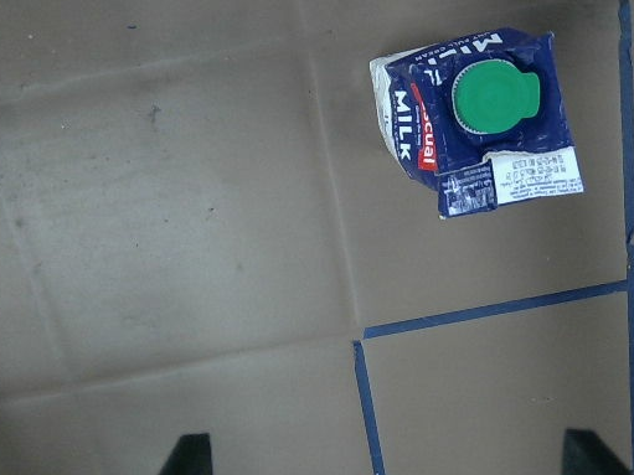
Tell me how far into the scene the spot at pixel <122, 362> sits, measured from the camera. Report lengths in cm. Answer in a sentence. Judging by eye, the spot at pixel <122, 362> is 49.6 cm from the camera.
Please tell me the depth of the spot at pixel <123, 27> as seen from the camera. Report lengths in cm. Answer in a sentence. The spot at pixel <123, 27> has a depth from the camera of 41.7 cm.
What distance separates the spot at pixel <123, 27> from the spot at pixel <122, 362> in cm? Answer in a sentence. The distance of the spot at pixel <123, 27> from the spot at pixel <122, 362> is about 26.9 cm.
When you look at this picture and think about how far things are from the camera, which would you say is nearer, the spot at pixel <254, 359> or the spot at pixel <530, 101>? Answer in a sentence. From the camera's viewpoint, the closer of the spot at pixel <254, 359> and the spot at pixel <530, 101> is the spot at pixel <530, 101>.
i need the depth for the spot at pixel <630, 438>
Report lengths in cm. Answer in a sentence. The spot at pixel <630, 438> has a depth from the camera of 51.9 cm.
What's the range from the camera to the spot at pixel <196, 228> in cm? Answer in a sentence. The spot at pixel <196, 228> sits 46.1 cm from the camera.
Depth of the spot at pixel <535, 118> from the viewer in cm? Answer in a sentence. The camera sees the spot at pixel <535, 118> at a depth of 25.2 cm.
